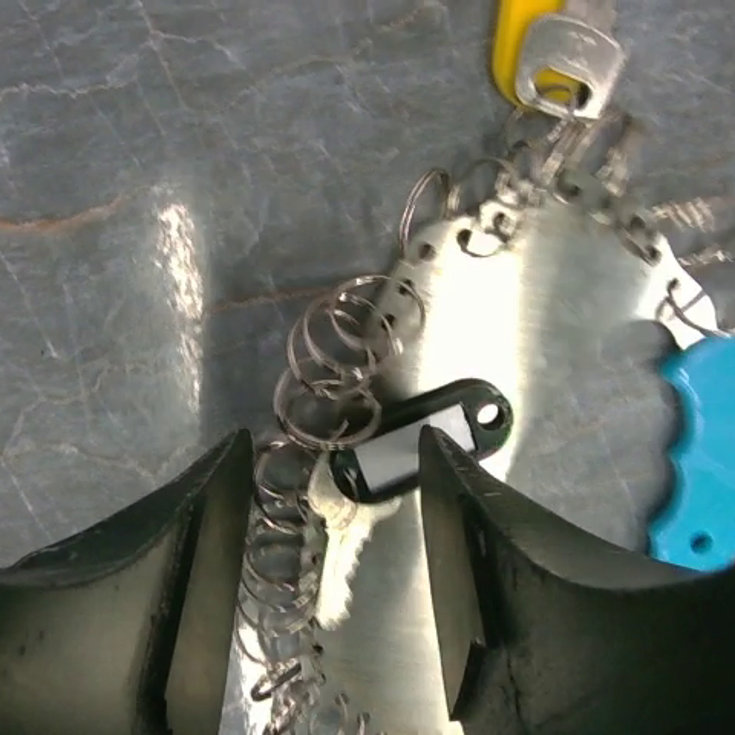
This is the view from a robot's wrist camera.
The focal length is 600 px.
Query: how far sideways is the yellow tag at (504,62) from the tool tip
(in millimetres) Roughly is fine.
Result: Right 39 mm
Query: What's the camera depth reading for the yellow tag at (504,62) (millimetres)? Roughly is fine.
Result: Approx. 135 mm
